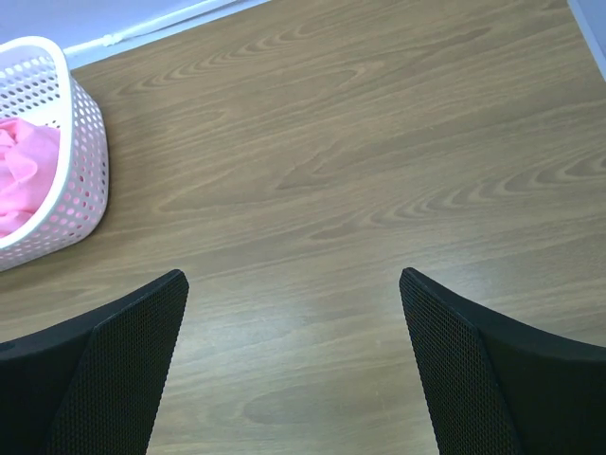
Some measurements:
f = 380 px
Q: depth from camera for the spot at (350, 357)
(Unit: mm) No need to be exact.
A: 316
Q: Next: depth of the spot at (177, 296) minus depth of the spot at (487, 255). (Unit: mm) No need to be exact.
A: -172
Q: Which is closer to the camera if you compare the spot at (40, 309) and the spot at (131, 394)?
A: spot at (131, 394)
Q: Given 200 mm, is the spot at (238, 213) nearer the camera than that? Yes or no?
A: No.
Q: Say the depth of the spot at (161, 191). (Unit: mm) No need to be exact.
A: 409
